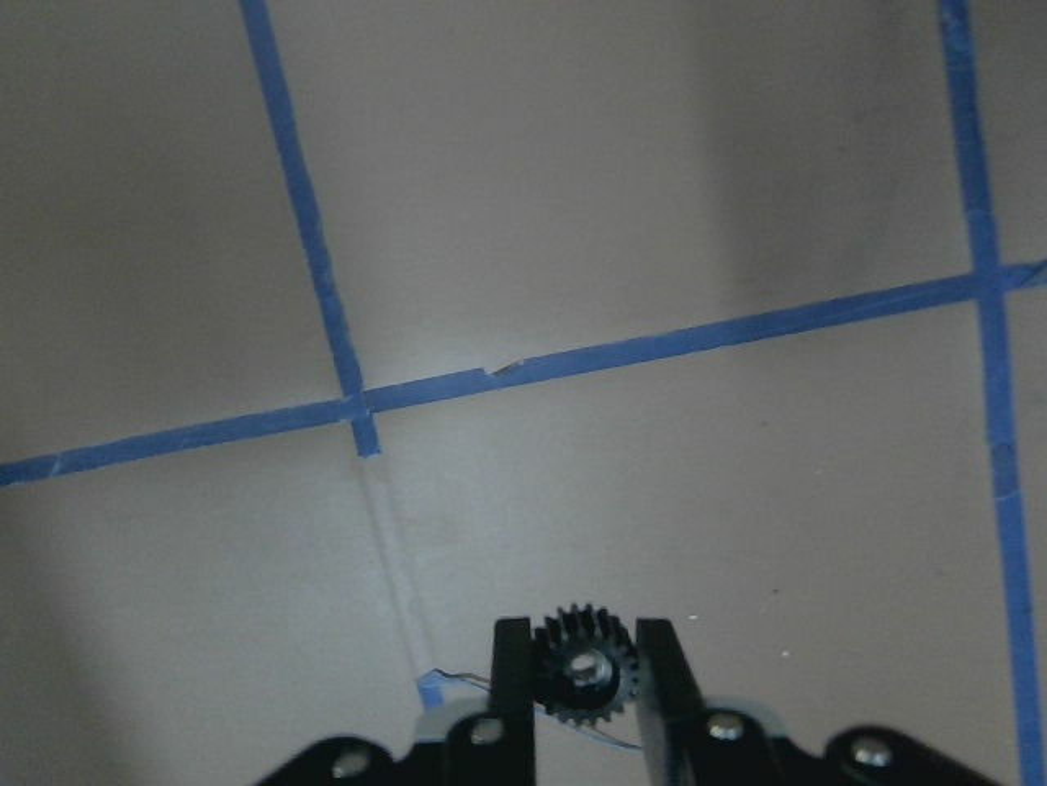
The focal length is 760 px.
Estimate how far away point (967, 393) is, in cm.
29.0
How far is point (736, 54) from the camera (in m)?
0.271
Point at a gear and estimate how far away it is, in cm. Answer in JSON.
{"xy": [586, 667], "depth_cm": 14.1}
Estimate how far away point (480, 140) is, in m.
0.285
